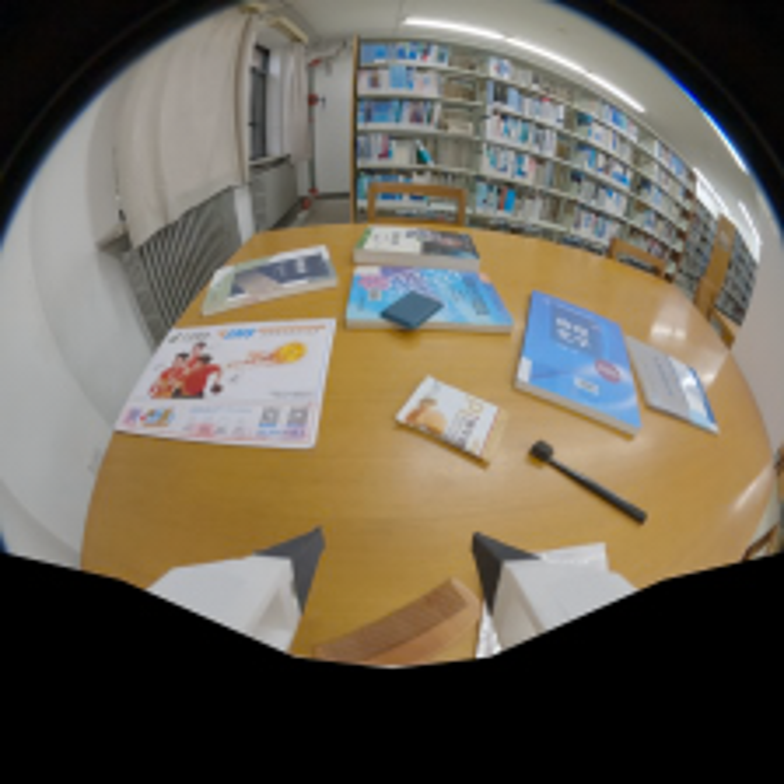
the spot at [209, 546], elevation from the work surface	0 centimeters
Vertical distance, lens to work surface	26 centimeters
